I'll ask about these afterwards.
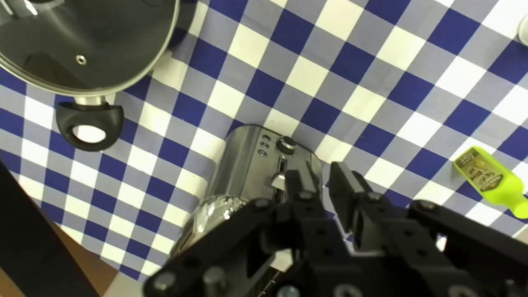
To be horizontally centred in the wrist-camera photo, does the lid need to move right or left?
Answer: Right
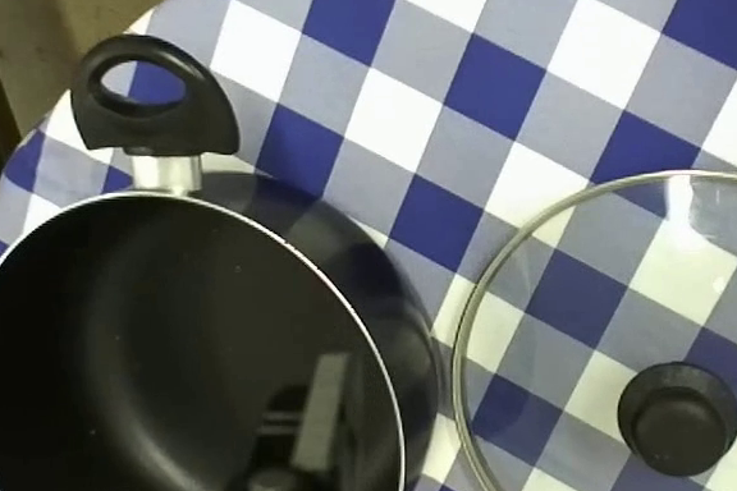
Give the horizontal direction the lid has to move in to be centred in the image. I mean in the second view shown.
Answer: Left
